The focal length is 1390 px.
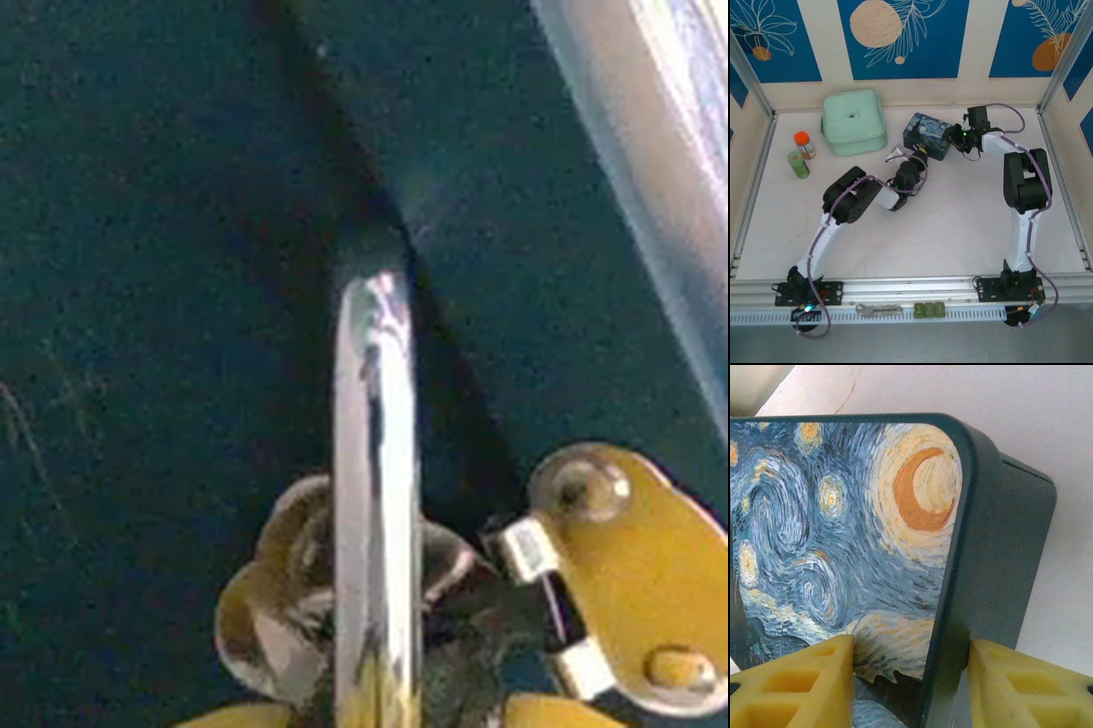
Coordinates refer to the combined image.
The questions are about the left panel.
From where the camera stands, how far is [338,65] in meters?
0.09

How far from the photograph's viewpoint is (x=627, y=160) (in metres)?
0.09

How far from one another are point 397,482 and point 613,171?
0.03 meters

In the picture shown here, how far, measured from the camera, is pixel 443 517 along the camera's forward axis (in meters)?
0.10

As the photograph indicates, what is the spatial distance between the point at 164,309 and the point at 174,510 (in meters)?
0.02

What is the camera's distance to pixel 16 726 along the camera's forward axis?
0.12 meters

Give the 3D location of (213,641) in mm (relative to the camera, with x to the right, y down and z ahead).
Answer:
(-12, 22, 114)

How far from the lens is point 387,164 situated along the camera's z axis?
0.09 metres

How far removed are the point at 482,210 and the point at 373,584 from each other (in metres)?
0.03

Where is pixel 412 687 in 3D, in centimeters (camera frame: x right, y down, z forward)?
(0.3, 1.8, 7.9)

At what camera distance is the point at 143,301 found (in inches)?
3.92

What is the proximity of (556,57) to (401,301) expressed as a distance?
1.8 cm

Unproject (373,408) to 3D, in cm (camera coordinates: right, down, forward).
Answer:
(0.0, 0.2, 7.8)

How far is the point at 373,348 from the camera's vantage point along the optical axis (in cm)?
7.9

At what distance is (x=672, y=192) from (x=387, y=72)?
0.03 metres

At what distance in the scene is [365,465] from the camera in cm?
7.7

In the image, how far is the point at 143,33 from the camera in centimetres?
9.0
